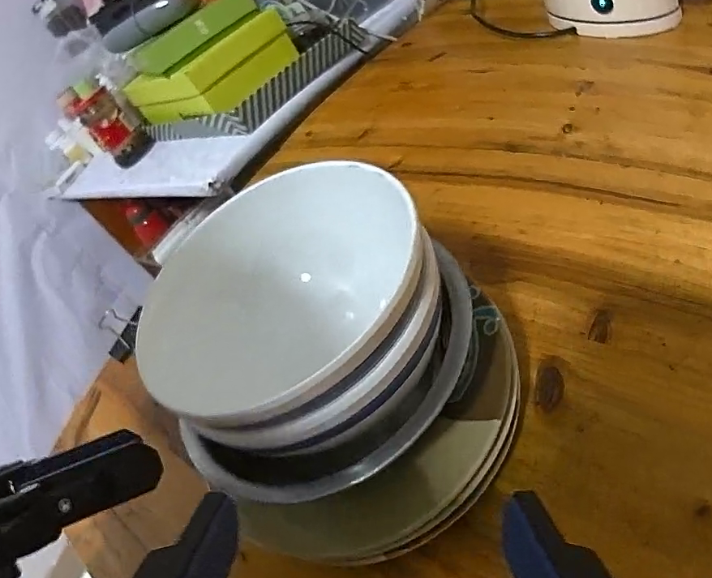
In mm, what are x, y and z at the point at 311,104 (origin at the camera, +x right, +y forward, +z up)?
(-54, 588, 231)

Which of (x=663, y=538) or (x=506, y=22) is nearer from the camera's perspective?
(x=663, y=538)

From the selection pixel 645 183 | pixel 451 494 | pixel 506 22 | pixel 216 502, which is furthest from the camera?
pixel 506 22

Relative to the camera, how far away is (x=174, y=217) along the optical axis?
3.527 feet

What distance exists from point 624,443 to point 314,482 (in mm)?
122

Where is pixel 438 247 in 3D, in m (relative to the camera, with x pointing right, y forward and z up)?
(0.032, 0.192, 0.016)

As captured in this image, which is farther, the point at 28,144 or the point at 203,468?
the point at 28,144

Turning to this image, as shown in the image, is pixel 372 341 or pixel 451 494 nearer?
pixel 372 341

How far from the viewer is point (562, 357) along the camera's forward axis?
0.680ft

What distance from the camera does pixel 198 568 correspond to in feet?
0.264

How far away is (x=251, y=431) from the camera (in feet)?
0.469

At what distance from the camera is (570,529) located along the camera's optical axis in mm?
158

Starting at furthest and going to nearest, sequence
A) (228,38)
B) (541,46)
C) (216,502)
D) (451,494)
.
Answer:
(228,38), (541,46), (451,494), (216,502)

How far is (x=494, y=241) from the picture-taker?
0.271 meters

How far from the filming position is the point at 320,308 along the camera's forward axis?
0.181 meters

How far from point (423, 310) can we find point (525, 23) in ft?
1.520

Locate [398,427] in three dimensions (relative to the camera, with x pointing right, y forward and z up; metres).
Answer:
(0.013, 0.150, -0.043)

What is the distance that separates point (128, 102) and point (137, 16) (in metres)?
0.218

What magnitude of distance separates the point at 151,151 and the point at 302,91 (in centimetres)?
28.8

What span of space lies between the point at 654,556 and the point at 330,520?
123mm

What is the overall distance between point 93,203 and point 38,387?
1.536 ft

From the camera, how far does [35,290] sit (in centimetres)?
99.9

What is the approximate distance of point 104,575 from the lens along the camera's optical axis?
0.779 ft
